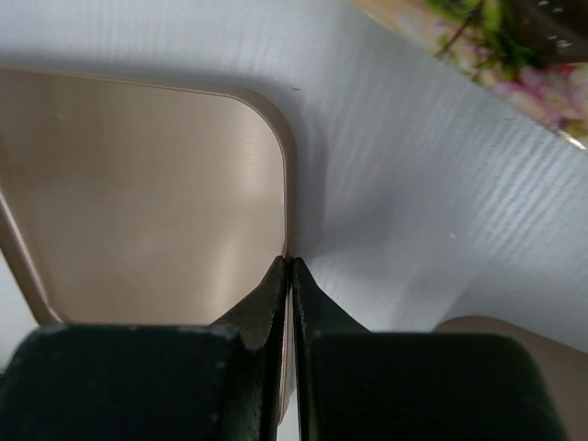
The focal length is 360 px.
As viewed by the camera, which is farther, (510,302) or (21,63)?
(21,63)

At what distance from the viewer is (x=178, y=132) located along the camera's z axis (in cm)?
14.2

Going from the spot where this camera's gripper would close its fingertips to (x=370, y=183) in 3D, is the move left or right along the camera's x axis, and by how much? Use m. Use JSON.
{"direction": "right", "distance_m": 0.029}

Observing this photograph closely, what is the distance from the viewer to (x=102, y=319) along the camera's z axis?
0.232 metres

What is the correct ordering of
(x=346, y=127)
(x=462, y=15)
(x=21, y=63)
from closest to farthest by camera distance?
(x=462, y=15), (x=346, y=127), (x=21, y=63)

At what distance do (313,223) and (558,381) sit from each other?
101 millimetres

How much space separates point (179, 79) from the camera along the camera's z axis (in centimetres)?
13.3

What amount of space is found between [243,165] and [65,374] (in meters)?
0.114

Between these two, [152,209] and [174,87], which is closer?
[174,87]

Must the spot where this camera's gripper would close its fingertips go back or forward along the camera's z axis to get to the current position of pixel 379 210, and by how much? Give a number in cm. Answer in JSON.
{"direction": "back", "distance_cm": 1.8}

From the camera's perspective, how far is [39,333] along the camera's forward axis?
34 millimetres

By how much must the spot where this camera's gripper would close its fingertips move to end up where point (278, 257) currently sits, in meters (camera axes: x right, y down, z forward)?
(-0.004, -0.003, -0.010)

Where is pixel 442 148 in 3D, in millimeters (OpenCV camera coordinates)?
(46, -23, 113)

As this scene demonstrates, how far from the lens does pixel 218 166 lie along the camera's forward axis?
0.144m

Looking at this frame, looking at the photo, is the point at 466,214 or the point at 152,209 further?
the point at 152,209

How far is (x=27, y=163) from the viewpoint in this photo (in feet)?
0.599

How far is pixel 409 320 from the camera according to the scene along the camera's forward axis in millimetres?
150

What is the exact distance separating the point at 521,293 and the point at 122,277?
0.194 metres

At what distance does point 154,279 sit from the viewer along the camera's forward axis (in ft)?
0.636

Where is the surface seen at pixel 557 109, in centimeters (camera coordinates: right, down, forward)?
(6.4, -2.7, 8.8)

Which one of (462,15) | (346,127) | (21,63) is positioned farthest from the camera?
(21,63)

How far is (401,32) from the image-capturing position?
8.8 cm

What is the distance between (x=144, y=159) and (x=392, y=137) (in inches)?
4.09

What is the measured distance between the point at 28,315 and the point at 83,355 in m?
0.309

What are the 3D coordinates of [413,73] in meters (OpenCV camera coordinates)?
(0.035, -0.043, 0.106)

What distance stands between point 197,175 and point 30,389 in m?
0.125

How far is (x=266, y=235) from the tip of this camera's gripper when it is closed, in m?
0.015
